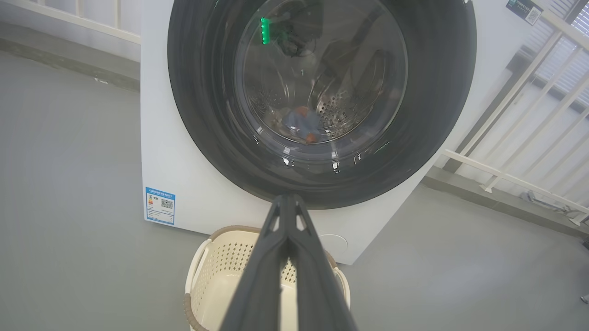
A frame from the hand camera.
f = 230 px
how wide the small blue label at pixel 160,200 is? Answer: 6.9 centimeters.
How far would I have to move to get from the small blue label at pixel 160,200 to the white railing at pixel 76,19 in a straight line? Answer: 104.5 centimeters.
